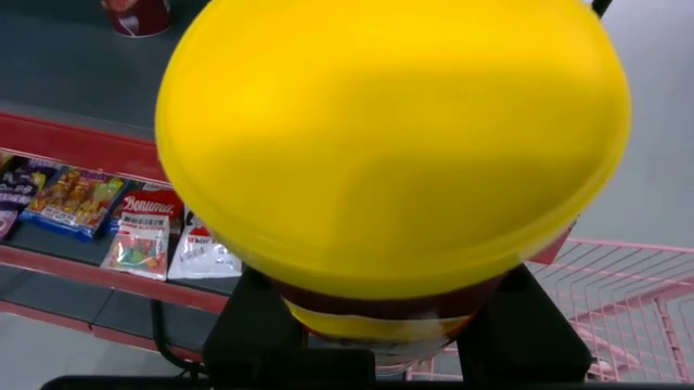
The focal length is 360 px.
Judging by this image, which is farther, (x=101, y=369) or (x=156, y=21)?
(x=101, y=369)

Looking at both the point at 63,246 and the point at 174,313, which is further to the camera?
the point at 174,313

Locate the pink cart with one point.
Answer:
(640, 293)

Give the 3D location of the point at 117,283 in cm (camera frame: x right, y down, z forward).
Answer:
(-43.1, 17.0, 67.8)

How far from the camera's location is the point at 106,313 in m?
1.02

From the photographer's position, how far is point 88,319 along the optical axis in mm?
1009

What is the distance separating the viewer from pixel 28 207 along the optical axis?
0.70 meters

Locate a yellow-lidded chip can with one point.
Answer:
(392, 141)

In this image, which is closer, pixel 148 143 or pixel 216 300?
pixel 148 143

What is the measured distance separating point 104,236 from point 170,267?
6.13 inches

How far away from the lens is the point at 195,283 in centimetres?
65.6

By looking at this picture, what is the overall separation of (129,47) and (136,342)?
36.40 inches

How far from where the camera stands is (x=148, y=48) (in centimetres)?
37.3

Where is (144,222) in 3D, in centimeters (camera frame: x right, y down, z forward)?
(-38.0, 5.4, 67.9)

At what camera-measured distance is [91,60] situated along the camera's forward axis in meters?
0.36

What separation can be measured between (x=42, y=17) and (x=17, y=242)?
1.622ft

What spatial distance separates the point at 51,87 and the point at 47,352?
40.55 inches

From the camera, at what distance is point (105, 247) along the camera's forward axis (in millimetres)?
683

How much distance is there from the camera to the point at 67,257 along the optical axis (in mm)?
674
